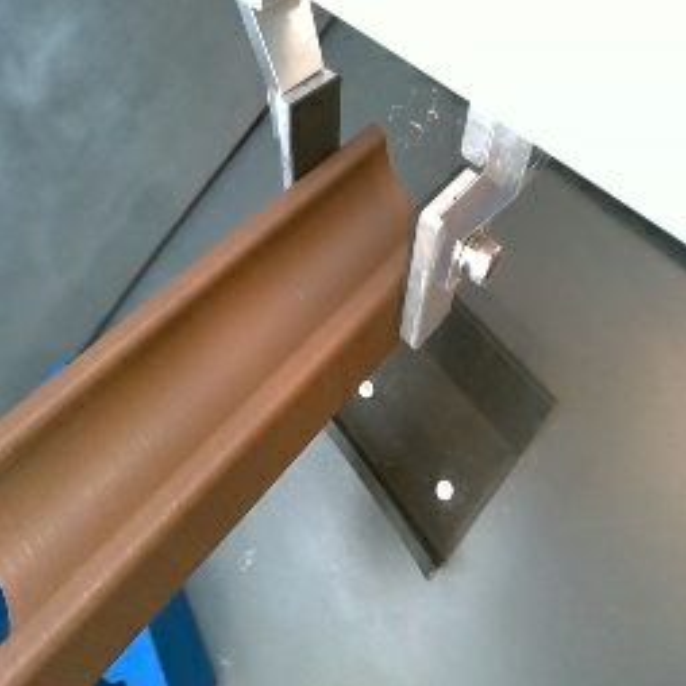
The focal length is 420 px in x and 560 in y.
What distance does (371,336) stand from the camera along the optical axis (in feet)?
0.44

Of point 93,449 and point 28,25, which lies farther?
point 28,25

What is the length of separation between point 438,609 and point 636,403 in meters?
0.16

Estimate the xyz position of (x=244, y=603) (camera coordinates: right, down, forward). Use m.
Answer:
(-0.073, 0.145, 0.310)

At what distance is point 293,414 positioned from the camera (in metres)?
0.12

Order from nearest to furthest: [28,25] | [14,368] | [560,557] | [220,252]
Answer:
[220,252] → [560,557] → [28,25] → [14,368]

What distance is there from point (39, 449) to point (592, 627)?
286 millimetres

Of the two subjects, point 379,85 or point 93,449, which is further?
point 379,85

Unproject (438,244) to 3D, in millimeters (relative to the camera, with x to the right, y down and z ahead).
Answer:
(25, -19, 111)

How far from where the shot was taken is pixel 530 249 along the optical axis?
0.31 metres

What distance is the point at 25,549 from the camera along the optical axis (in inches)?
4.01

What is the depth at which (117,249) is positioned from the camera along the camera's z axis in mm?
395

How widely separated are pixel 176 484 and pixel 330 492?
0.22m

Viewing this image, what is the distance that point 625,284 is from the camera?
287 mm

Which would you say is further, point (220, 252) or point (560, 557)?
point (560, 557)

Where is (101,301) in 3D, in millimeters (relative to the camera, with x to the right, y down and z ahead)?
(-233, -30, 400)

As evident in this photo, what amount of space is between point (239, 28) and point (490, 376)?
322 mm

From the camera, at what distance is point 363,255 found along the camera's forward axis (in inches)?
6.12

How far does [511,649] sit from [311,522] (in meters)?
0.14

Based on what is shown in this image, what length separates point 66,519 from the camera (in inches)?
4.15

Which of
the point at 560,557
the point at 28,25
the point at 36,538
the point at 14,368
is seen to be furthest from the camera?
the point at 14,368

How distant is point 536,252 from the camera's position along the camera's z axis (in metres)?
0.31

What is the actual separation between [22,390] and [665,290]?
53.5 cm
